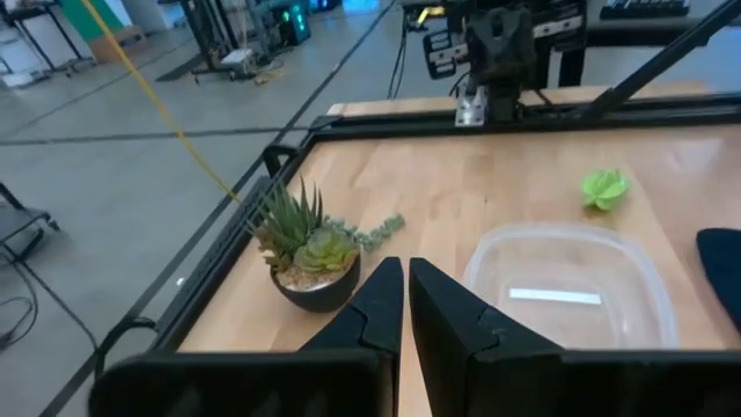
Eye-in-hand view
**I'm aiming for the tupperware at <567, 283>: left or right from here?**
right

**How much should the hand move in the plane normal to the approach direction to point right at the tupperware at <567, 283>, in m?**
right 0.198, down 0.153

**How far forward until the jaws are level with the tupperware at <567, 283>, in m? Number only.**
0.255

